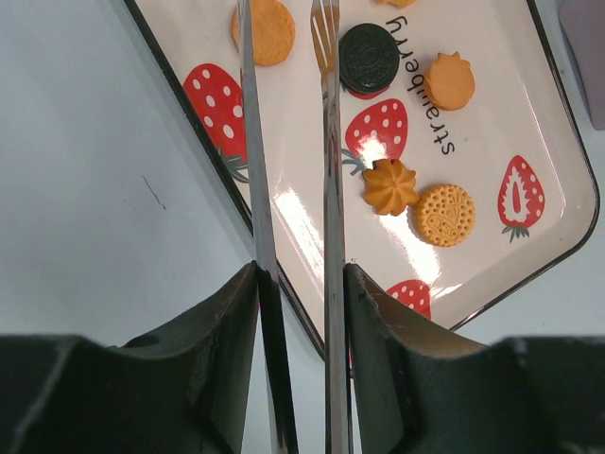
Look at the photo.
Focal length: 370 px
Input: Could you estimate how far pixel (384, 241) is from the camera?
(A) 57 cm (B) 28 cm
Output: (B) 28 cm
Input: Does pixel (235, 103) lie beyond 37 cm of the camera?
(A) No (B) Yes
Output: (A) No
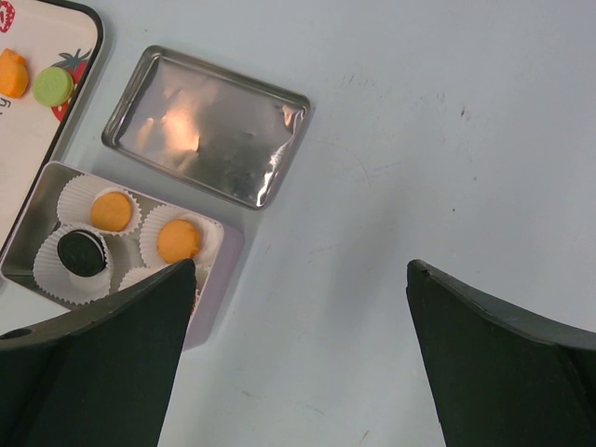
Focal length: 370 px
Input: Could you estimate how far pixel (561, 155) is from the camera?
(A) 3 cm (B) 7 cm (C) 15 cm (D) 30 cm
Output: (D) 30 cm
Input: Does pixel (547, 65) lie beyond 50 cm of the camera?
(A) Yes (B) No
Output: (B) No
